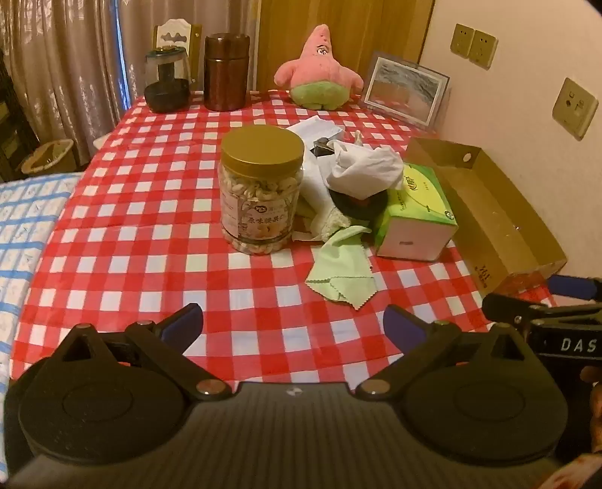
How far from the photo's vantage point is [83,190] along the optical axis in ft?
1.320

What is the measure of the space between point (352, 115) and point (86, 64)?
1655 millimetres

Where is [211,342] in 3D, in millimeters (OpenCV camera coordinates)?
(-87, 111, 277)

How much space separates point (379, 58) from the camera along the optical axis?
0.629 metres

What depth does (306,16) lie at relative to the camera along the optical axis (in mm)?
591

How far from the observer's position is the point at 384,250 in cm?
36.0

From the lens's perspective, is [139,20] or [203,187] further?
[139,20]

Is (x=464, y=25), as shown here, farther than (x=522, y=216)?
Yes

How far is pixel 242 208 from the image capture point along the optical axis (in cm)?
30.9

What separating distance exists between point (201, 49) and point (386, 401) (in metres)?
1.338

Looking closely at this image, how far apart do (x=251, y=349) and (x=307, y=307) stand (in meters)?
0.081

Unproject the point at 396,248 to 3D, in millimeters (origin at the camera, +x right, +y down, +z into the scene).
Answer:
(135, 13, 354)

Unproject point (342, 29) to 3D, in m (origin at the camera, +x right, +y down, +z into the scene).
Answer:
(0.138, -0.594, 0.630)

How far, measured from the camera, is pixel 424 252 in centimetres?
35.6

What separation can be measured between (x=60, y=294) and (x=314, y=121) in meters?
0.501

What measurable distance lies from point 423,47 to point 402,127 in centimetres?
33.2

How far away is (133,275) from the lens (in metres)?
0.317

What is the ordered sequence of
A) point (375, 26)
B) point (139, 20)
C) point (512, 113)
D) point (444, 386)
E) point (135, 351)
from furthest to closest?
point (139, 20) > point (375, 26) > point (512, 113) > point (135, 351) > point (444, 386)

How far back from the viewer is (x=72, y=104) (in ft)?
4.177

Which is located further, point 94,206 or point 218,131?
point 218,131

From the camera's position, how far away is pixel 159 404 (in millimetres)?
49

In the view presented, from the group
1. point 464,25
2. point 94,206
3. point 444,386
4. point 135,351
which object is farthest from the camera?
point 464,25

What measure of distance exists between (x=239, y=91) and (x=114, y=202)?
41.8 centimetres
